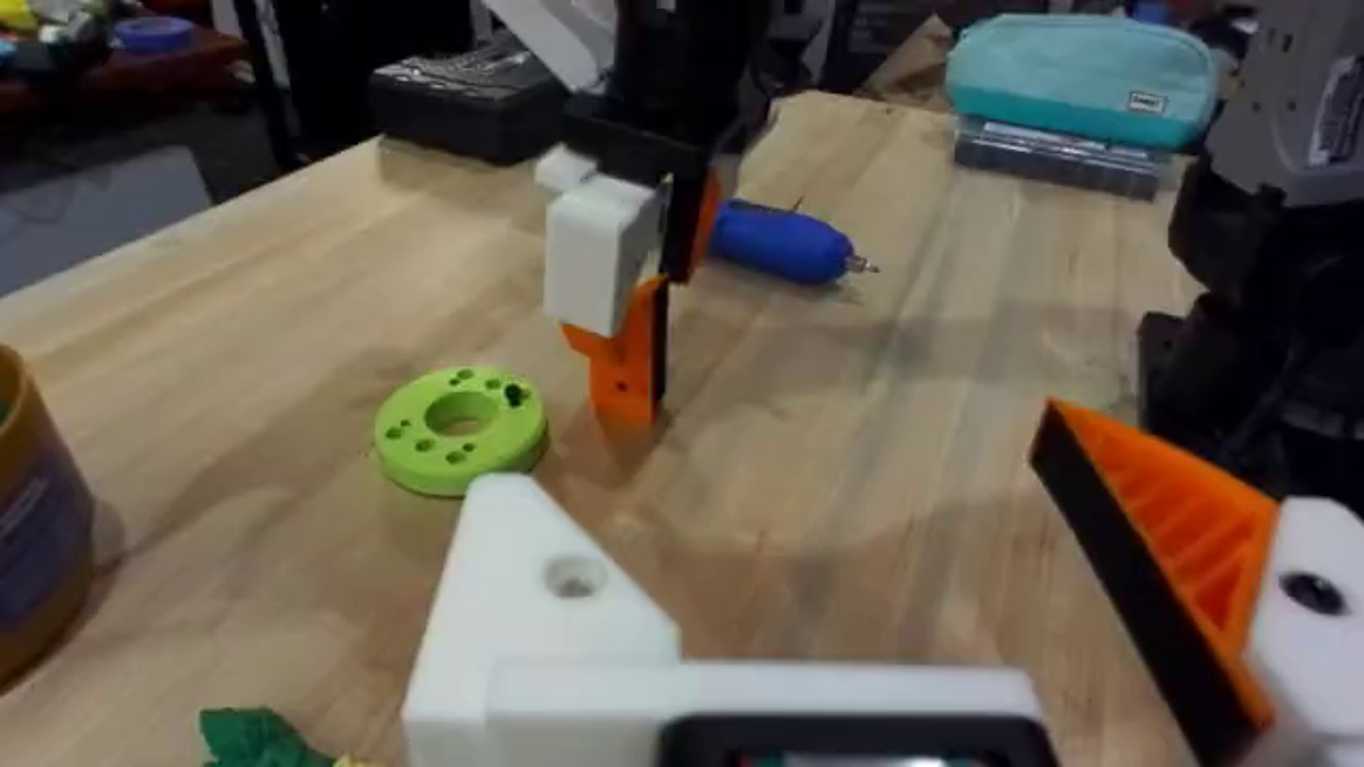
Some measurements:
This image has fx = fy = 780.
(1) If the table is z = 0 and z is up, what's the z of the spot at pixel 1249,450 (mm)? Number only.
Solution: 32
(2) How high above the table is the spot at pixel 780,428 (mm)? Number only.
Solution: 0
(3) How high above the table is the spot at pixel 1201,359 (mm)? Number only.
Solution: 60
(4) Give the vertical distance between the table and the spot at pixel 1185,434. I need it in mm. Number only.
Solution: 18
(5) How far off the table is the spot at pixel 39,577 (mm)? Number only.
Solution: 39
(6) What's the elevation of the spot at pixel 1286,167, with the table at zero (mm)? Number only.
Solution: 171
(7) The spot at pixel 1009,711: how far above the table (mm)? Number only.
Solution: 211
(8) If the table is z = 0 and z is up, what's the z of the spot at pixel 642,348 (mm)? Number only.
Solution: 50
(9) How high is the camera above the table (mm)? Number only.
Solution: 284
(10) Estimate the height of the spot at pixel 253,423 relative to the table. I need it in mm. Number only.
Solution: 0
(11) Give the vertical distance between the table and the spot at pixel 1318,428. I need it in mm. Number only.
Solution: 51
